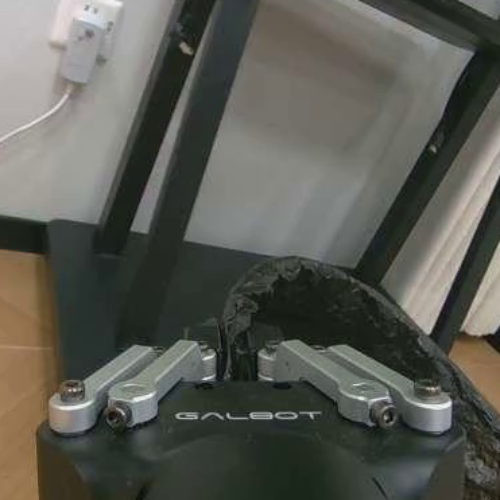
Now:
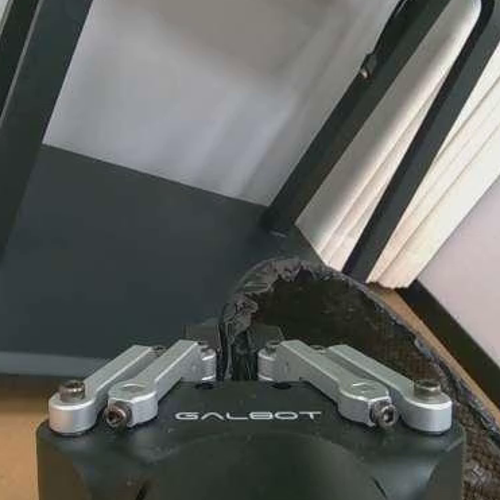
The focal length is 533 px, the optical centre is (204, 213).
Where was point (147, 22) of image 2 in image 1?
[236, 124]
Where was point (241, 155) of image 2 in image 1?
[323, 225]
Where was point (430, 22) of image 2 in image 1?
[488, 96]
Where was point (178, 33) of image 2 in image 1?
[262, 129]
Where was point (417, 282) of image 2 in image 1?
out of view
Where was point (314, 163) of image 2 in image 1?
[394, 229]
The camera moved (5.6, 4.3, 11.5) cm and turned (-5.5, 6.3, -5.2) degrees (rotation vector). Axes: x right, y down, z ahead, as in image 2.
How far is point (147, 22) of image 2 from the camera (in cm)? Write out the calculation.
Match in image 1: (236, 124)
Lens distortion: small
With the camera's turn undone = (236, 124) rotated by (5.5, -6.3, 5.2) degrees = (188, 71)
Parallax in y = 71 - 22 = 49 px
Pixels from centre = 71 - 213 = -142 px
Depth = (focal length · move down - pixels from centre · move ahead) / parallax = (533 · 4.3 - (-142) · 11.5) / 49 = (2291.9 - (-1633)) / 49 = 3924.9 / 49 = 80.1 cm
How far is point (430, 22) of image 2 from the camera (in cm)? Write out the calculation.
Match in image 1: (488, 96)
Lens distortion: small
With the camera's turn undone = (488, 96) rotated by (5.5, -6.3, 5.2) degrees = (433, 72)
Parallax in y = 72 - 22 = 50 px
Pixels from centre = 72 - 213 = -141 px
Depth = (focal length · move down - pixels from centre · move ahead) / parallax = (533 · 4.3 - (-141) · 11.5) / 50 = (2291.9 - (-1621.5)) / 50 = 3913.4 / 50 = 78.3 cm
